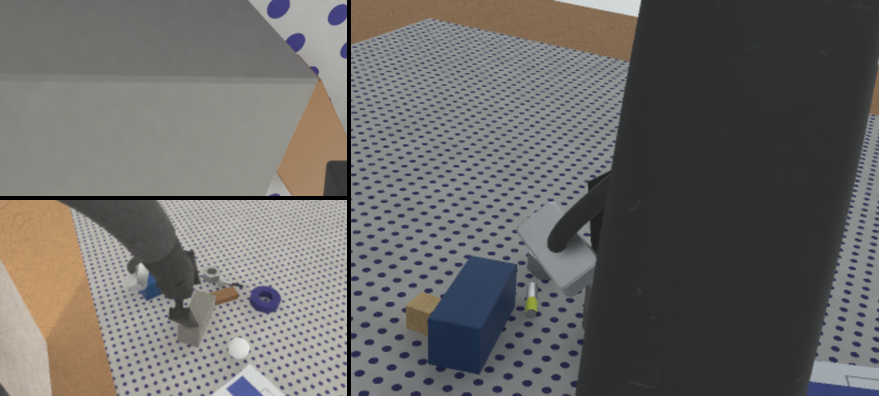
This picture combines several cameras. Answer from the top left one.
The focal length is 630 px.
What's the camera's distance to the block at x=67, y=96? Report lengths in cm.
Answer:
12.7
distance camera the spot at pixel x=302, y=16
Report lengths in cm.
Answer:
20.4
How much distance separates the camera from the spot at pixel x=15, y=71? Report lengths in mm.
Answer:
121
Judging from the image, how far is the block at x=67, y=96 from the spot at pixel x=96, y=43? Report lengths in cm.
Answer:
1.7
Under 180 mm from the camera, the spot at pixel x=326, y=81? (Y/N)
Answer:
N
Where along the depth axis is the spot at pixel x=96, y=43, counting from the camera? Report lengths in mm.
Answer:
138
